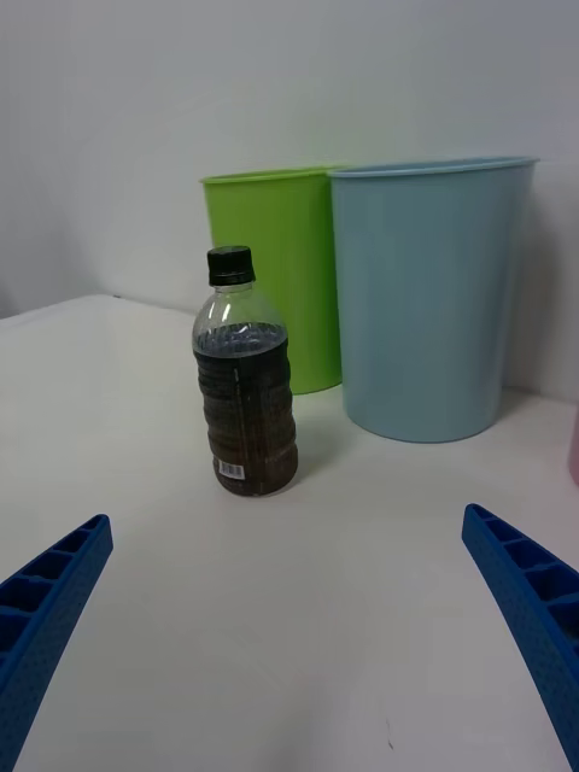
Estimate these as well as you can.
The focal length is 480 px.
So how long's the bottle seen at 246,374 (millimeters)?
=> 184 mm.
Measure the width of the bottle seen at 246,374 from the image. I need it in millimeters.
=> 65 mm.
